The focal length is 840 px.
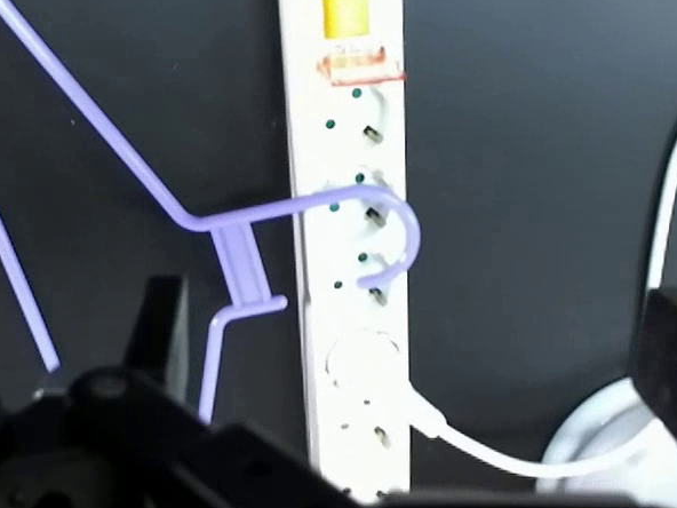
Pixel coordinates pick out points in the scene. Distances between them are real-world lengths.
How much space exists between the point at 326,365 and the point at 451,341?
3.61 inches

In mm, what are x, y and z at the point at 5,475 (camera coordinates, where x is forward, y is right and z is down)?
(104, -42, 28)

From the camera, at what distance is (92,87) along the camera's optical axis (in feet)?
1.263

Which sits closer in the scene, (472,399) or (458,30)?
(458,30)

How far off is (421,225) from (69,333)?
0.196 meters

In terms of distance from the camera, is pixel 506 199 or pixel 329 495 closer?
pixel 329 495

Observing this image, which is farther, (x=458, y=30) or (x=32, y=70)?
(x=458, y=30)

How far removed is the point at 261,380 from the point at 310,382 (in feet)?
0.101

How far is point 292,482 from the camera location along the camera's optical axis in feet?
0.297

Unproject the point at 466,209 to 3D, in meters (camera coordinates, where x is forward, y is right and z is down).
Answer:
(0.463, 0.068, -0.024)

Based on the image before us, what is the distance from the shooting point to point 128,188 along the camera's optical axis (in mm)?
407

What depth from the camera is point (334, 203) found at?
41.6 cm

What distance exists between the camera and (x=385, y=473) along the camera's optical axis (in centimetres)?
47.4

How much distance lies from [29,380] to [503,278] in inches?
10.47

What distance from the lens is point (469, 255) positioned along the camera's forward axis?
47.5 cm

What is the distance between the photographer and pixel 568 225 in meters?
0.483

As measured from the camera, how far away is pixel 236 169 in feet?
1.373
